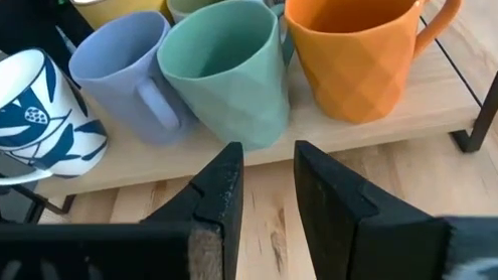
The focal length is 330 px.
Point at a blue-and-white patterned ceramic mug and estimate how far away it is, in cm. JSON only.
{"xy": [23, 114], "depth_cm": 24.7}
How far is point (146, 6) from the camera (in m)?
0.303
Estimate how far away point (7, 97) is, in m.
0.260
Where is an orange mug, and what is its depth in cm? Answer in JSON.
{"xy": [354, 4], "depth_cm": 25.2}
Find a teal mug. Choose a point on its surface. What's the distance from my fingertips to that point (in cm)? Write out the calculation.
Where the fingertips would meet: pixel (270, 154), depth ≈ 10.9 cm
Teal mug: pixel (224, 54), depth ≈ 27.9 cm
Ahead = object depth - fingertip depth = 27.9 - 10.9 = 17.0 cm
Right of the fingertips ≈ -2.3 cm
Down from the fingertips ≈ -5.6 cm
Straight-line distance = √(ahead² + right² + down²) = √(17.0² + (-2.3)² + (-5.6)²) = 18.0 cm
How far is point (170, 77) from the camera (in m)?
0.213
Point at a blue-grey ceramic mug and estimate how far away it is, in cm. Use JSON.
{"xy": [122, 97], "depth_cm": 24.9}
